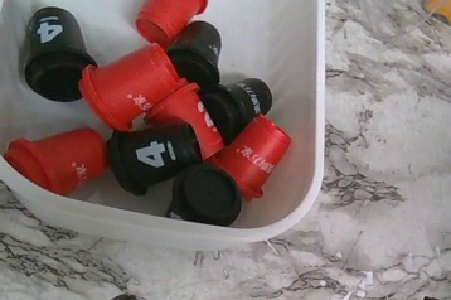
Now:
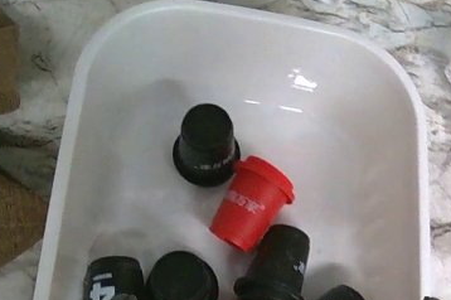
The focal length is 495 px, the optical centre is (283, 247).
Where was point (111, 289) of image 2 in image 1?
[59, 26]
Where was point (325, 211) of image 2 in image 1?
[239, 34]
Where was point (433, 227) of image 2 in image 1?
[326, 70]
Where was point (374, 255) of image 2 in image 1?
[278, 64]
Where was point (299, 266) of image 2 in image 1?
[213, 48]
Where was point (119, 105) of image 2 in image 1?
out of view
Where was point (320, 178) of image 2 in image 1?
[235, 9]
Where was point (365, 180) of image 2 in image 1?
[273, 14]
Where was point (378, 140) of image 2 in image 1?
out of view
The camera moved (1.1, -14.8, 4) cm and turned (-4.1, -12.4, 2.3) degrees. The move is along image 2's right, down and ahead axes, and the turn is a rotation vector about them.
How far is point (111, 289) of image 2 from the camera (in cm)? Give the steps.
In image 1: (59, 26)
Lens distortion: small
With the camera's turn undone = (59, 26) rotated by (4.1, 12.4, -2.3) degrees = (164, 7)
Shift in y = 7 - 289 = -282 px
Pixels from centre = 7 - 247 = -240 px
Depth = (focal length · move down - pixels from centre · move ahead) / shift = (495 · (-14.8) - (-240) · 4) / (-282) = (-7326 - (-960)) / (-282) = -6366 / (-282) = 22.6 cm
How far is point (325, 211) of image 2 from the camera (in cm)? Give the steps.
In image 1: (239, 34)
Lens distortion: small
With the camera's turn undone = (239, 34) rotated by (4.1, 12.4, -2.3) degrees = (337, -10)
Shift in y = -10 - 211 = -221 px
Pixels from centre = -10 - 247 = -257 px
Depth = (focal length · move down - pixels from centre · move ahead) / shift = (495 · (-14.8) - (-257) · 4) / (-221) = (-7326 - (-1028)) / (-221) = -6298 / (-221) = 28.5 cm
